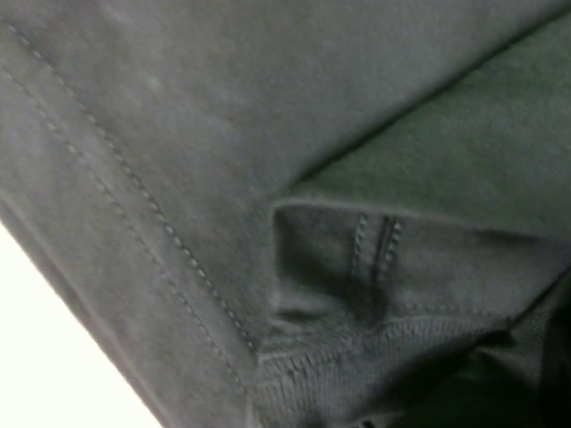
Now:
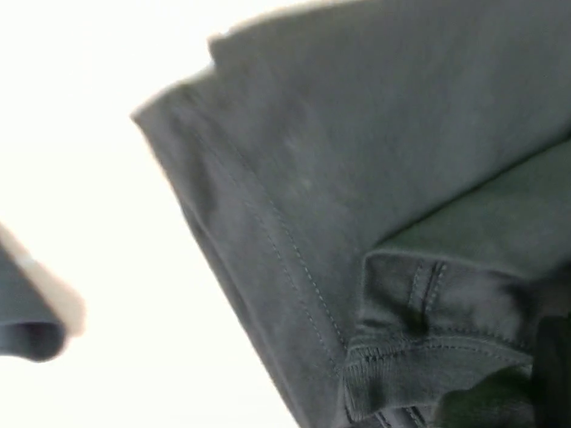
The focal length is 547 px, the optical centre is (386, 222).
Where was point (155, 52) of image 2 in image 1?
out of view
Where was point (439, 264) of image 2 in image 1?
[396, 216]
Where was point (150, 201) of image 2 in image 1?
out of view
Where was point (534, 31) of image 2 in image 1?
out of view
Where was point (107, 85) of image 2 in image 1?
out of view
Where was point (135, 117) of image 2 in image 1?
out of view
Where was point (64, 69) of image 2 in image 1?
out of view
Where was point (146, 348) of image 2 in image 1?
out of view
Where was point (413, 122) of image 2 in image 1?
out of view
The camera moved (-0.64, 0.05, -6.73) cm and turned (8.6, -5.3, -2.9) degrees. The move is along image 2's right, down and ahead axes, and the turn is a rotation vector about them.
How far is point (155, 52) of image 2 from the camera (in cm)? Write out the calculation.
Match in image 1: out of view, so can't triangulate
Estimated depth ≈ 16.7 cm
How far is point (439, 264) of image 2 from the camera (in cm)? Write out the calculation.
Match in image 1: (396, 216)
Lens distortion: small
Corrected for the turn = (396, 216) rotated by (-8.6, 5.3, 2.9) degrees = (445, 301)
Disparity in y = 301 − 264 = 37 px
Pixels from centre = 301 − 222 = 79 px
Depth = (focal length × move down − pixels from centre × move ahead) ÷ disparity = (547 × 0.05 − 79 × (-6.73)) ÷ 37 = (27.35 − (-531.67)) ÷ 37 = 559.02 ÷ 37 = 15.1 cm
